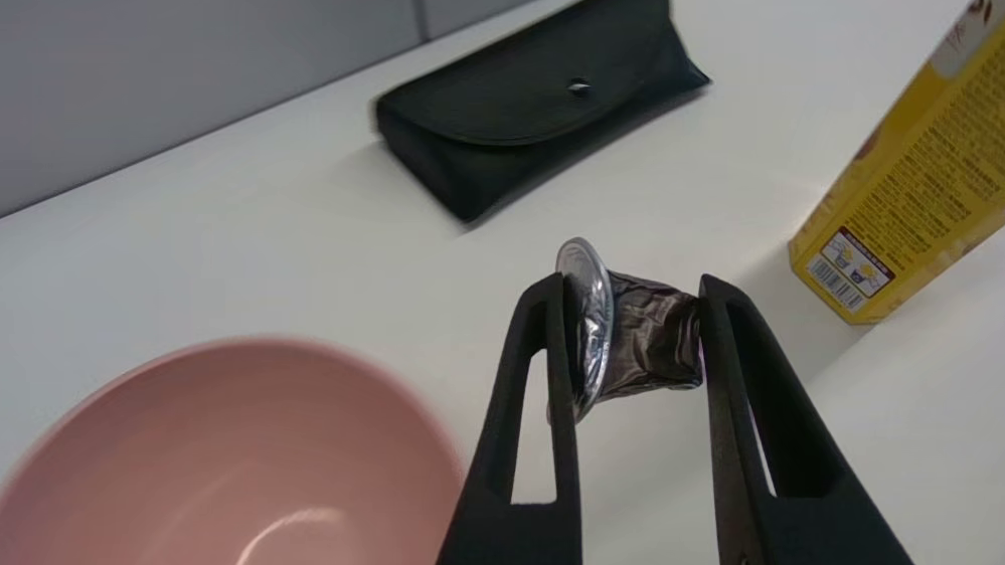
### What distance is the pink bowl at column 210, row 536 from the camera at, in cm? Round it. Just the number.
25

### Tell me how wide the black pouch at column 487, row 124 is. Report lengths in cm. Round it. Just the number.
7

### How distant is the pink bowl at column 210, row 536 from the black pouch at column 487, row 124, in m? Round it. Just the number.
0.22

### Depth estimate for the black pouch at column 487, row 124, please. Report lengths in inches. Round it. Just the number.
13

